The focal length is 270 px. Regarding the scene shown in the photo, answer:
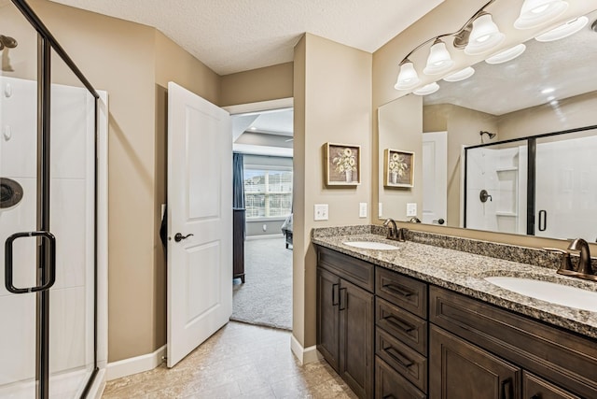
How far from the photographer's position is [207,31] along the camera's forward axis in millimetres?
2061

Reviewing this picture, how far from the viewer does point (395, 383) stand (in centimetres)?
131

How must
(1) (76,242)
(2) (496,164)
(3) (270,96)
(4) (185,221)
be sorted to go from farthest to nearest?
(3) (270,96) > (4) (185,221) > (1) (76,242) > (2) (496,164)

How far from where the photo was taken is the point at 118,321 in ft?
6.34

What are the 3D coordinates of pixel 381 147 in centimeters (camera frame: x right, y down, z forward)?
(70, -44, 224)

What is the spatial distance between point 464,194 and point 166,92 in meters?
2.31

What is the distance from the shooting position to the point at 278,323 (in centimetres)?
269

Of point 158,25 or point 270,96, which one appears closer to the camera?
point 158,25

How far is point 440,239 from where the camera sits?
175 centimetres

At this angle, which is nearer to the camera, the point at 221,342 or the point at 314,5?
the point at 314,5

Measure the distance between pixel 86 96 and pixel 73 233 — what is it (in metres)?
0.90

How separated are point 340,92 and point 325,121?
0.29 meters

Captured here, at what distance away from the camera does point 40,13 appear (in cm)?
175

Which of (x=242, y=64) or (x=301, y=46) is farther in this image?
(x=242, y=64)

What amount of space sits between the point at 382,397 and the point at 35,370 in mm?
1789

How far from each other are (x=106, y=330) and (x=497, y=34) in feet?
10.0

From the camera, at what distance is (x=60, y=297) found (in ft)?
5.18

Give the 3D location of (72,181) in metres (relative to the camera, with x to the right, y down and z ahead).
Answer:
(-1.46, -0.11, 1.71)

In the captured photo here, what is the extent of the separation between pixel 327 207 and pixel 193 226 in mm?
1126

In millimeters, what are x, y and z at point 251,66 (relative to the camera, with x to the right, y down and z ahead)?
(-470, -1323, 2648)

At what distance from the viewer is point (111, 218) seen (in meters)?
1.92

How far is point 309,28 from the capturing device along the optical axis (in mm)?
2020

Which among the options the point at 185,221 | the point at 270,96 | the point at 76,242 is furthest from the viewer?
the point at 270,96
